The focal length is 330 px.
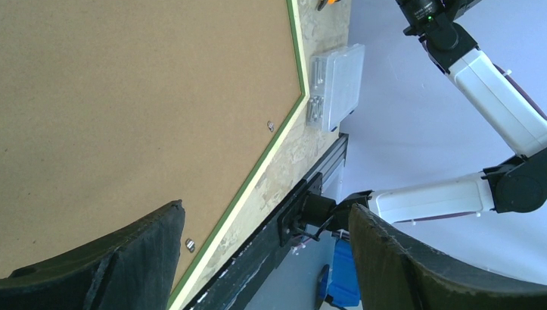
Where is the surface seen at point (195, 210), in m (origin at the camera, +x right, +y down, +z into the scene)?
(-0.082, 0.059, 0.348)

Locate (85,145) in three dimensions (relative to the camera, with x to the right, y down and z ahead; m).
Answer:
(-0.129, -0.007, 0.227)

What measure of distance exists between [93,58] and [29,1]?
46mm

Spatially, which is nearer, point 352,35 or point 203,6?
point 203,6

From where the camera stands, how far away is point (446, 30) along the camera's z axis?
1.575 feet

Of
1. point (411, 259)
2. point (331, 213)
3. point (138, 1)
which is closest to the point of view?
point (411, 259)

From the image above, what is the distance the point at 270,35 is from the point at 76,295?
38.9cm

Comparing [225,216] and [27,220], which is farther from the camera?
[225,216]

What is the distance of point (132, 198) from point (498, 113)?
0.509 metres

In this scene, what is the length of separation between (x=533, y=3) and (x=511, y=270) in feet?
2.136

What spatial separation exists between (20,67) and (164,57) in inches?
4.25

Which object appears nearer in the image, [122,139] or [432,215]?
[122,139]

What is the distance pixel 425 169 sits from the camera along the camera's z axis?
2.676ft

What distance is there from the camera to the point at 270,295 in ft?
2.053

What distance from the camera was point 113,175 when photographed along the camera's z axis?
0.252 metres

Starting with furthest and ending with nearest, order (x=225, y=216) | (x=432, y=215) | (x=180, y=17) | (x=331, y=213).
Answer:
(x=331, y=213)
(x=432, y=215)
(x=225, y=216)
(x=180, y=17)

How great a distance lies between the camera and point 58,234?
0.732 ft

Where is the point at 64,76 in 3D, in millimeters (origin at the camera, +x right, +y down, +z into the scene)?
(-130, -49, 206)

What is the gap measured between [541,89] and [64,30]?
79.5 cm

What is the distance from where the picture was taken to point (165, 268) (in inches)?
4.81

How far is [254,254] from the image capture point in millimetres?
523

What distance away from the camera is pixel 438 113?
0.748 m

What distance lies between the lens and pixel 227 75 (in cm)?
35.3
